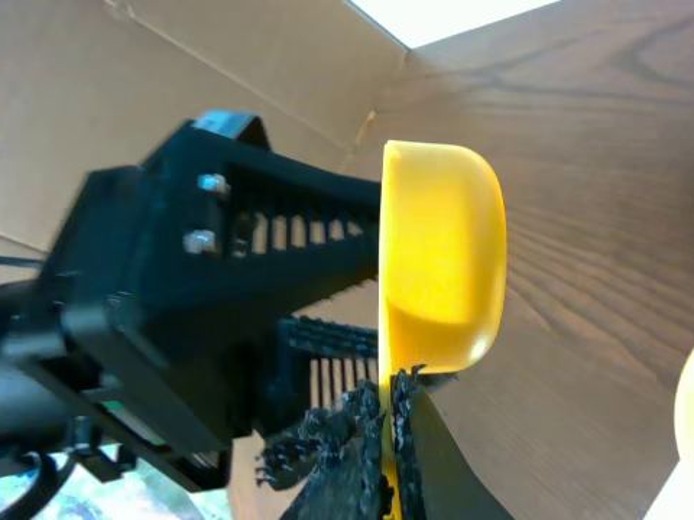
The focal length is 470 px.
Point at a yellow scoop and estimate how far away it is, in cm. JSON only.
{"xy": [441, 221], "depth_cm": 10.6}
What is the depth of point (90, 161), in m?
0.73
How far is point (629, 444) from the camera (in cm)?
28.2
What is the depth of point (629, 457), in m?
0.28
